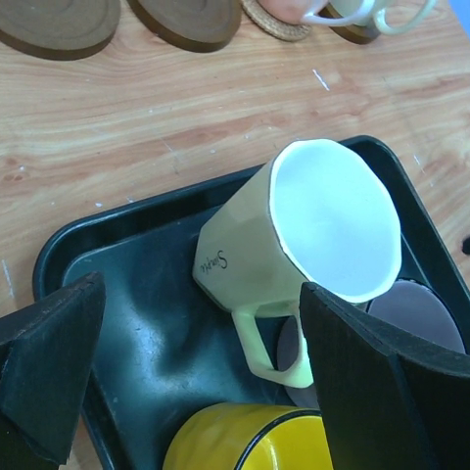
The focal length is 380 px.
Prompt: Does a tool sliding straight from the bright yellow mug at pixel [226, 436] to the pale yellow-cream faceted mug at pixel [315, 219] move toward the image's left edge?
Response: no

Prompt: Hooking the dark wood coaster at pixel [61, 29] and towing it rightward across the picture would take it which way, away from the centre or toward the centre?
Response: toward the centre

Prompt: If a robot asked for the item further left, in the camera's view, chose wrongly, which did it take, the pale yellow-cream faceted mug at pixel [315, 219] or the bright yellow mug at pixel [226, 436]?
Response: the pale yellow-cream faceted mug

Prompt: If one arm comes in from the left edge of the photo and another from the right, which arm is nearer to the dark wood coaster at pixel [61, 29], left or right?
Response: left

